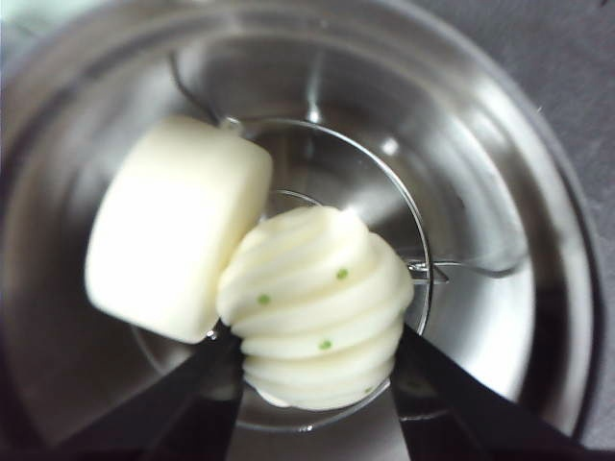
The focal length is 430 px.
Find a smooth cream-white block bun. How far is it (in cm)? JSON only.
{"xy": [186, 194], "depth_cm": 11.2}
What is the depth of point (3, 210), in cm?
15.1
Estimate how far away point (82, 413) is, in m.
0.15
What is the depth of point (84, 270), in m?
0.17
